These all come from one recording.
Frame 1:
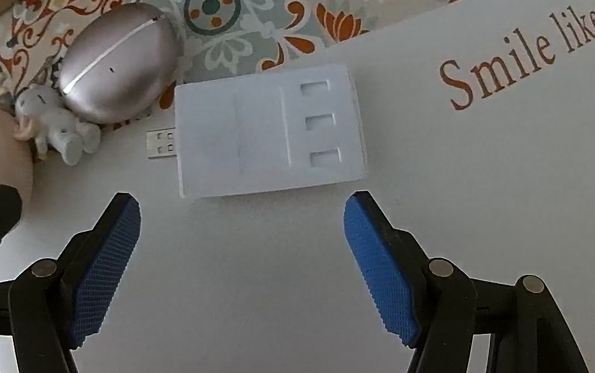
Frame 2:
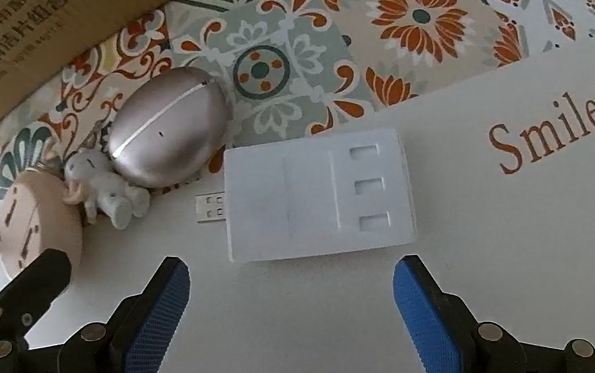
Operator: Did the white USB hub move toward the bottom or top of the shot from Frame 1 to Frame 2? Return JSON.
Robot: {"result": "bottom"}
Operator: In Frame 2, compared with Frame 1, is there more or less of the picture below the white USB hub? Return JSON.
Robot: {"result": "less"}
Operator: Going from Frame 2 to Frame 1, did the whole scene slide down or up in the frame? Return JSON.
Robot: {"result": "up"}
